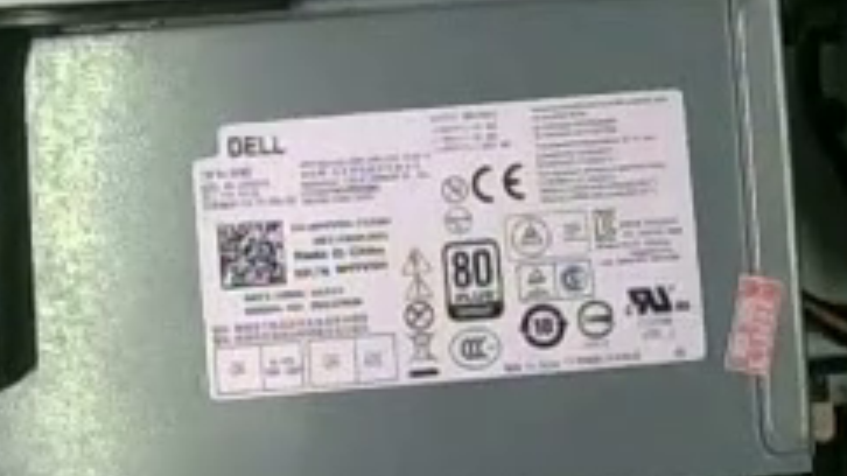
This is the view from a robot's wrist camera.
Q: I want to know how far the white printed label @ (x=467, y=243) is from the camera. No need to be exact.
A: The camera is 22 cm from the white printed label @ (x=467, y=243).
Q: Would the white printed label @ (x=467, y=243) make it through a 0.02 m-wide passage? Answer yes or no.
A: No
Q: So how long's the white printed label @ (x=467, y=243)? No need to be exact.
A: Approximately 8 cm.
